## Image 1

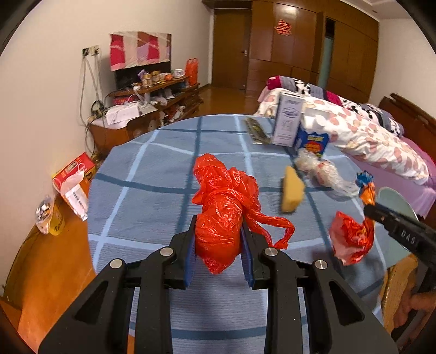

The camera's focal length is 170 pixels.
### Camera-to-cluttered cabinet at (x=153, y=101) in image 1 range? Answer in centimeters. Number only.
126

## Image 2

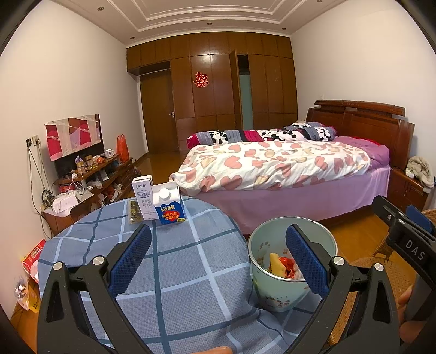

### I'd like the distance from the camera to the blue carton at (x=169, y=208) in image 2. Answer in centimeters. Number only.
43

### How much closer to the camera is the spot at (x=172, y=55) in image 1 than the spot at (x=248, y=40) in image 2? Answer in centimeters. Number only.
78

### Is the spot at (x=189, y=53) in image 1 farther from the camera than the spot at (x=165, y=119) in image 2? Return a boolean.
False

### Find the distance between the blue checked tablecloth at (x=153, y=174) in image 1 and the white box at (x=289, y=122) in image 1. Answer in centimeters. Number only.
31

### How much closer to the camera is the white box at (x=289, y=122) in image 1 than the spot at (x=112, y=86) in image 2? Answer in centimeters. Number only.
185

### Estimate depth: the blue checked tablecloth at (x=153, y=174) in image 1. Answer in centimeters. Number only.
28

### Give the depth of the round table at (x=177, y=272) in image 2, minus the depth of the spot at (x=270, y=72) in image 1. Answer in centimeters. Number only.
-235

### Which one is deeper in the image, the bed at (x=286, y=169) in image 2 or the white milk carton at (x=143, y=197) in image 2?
bed

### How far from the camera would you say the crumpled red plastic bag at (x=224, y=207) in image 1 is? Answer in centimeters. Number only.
11

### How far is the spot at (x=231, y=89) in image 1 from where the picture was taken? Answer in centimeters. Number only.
352

